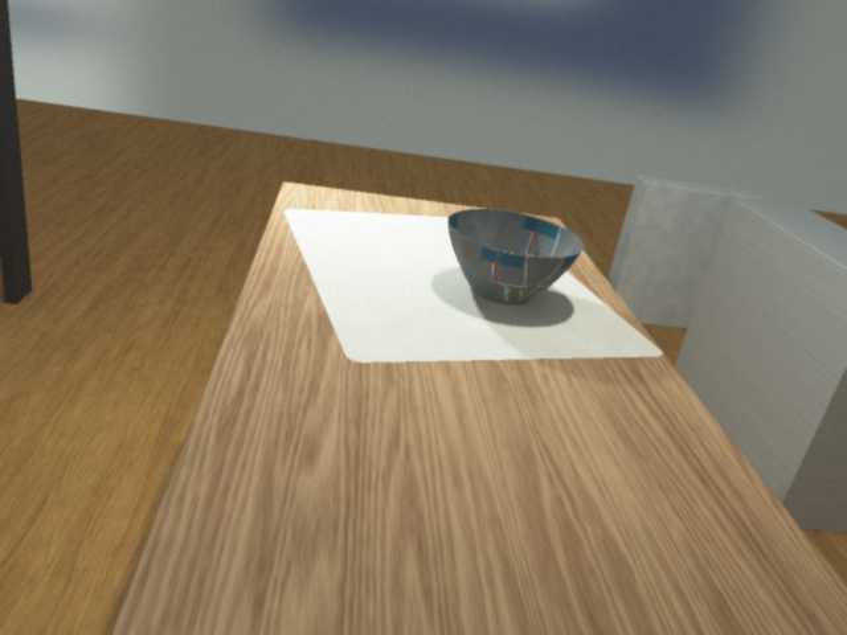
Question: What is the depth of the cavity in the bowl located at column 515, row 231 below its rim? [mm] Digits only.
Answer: 91

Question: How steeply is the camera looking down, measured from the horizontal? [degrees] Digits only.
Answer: 25

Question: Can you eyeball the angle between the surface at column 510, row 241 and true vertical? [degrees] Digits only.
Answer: 29

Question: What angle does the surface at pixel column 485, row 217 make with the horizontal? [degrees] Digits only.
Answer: 73

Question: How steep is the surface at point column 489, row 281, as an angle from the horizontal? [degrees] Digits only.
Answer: 58

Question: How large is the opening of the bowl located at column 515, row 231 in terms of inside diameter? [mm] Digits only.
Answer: 198

